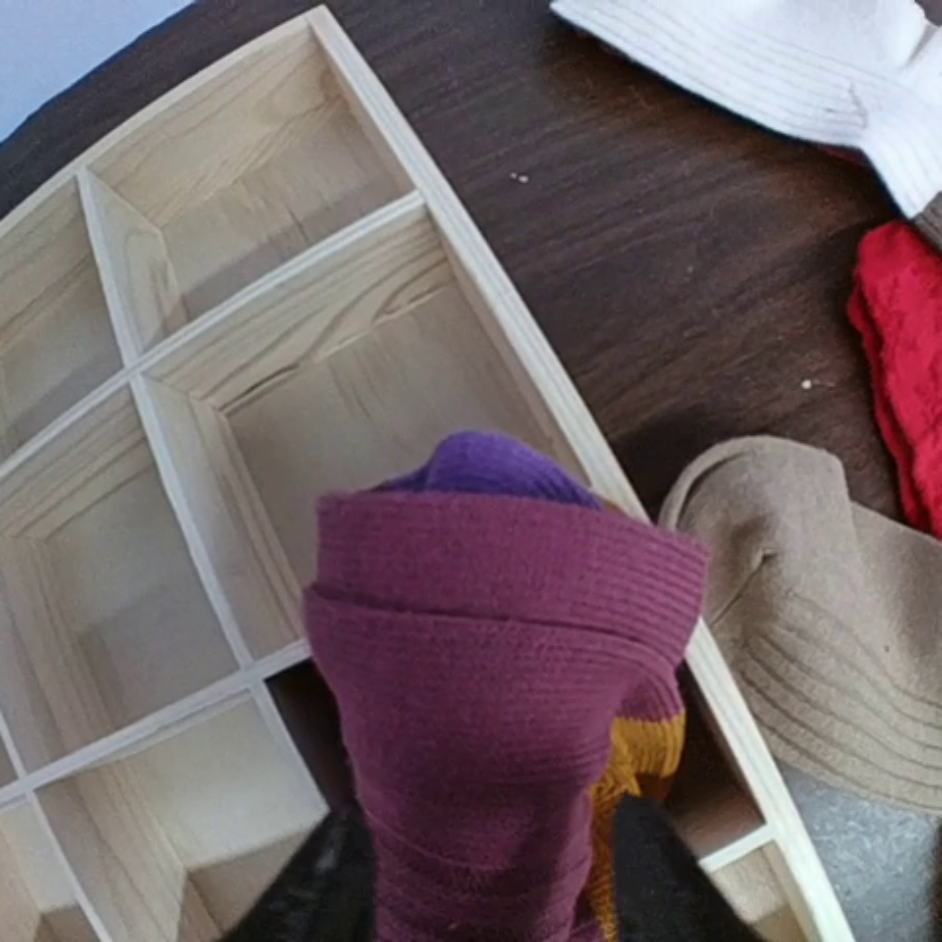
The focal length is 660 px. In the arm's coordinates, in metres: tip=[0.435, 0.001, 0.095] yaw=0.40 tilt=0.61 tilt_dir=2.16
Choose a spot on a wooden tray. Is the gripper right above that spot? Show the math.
Wooden tray: at (238, 318)
Spot straight below the gripper: (496, 815)
Offset right in the picture ≈ -0.071 m
Offset up in the picture ≈ 0.105 m
Picture right, in the arm's axes = (cos(yaw), sin(yaw)) = (cos(0.40), sin(0.40)) = (0.921, 0.389)
Picture up, in the arm's axes = (-sin(yaw), cos(yaw)) = (-0.389, 0.921)
Move = offset right · picture right + offset up · picture up = -0.071 · (0.921, 0.389) + 0.105 · (-0.389, 0.921) = (-0.106, 0.069) m
Goal = tip + move = (0.435, 0.001) + (-0.106, 0.069) = (0.329, 0.070) m
Distance to move = √((-0.106)² + 0.069²) = 0.126 m
Lined up (within 0.02 m)? 0.126 ≥ 0.02, so no
